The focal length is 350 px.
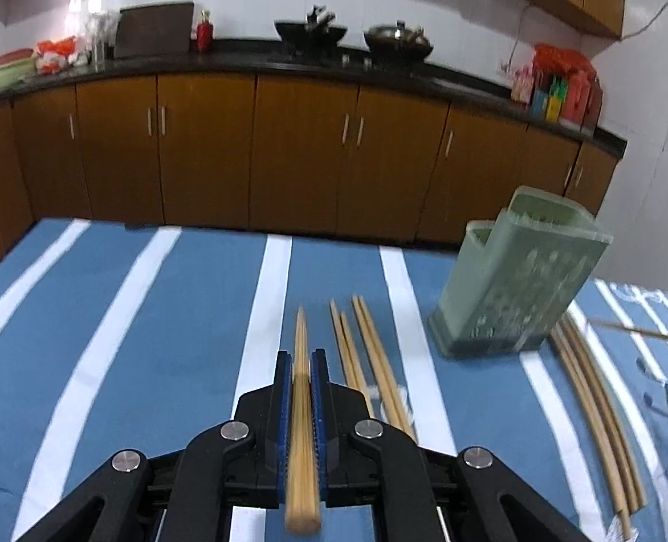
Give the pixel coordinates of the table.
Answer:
(104, 359)

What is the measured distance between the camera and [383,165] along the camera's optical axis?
4.571ft

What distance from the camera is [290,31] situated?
119.6cm

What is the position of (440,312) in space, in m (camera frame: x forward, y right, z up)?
(0.316, 0.100, -0.038)

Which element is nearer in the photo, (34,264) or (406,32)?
(34,264)

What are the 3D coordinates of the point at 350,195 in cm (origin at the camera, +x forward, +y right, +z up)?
(146.5, 7.3, 31.8)

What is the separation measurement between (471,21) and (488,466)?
2147 millimetres

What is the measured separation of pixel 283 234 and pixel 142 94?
858 millimetres

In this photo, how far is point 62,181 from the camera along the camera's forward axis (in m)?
1.20

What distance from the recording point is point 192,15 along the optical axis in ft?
4.27

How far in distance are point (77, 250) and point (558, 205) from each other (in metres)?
0.51

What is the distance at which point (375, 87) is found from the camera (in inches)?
46.98

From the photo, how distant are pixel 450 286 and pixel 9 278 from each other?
17.88 inches

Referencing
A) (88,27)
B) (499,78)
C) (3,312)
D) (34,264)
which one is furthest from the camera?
(499,78)

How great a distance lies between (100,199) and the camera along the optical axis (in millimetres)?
1294

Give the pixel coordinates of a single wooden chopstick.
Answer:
[301, 444]

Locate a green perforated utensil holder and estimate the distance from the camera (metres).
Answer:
(520,285), 0.253 metres

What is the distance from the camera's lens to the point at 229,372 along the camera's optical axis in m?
0.25

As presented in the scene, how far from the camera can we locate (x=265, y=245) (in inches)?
15.33

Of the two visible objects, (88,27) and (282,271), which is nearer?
(282,271)
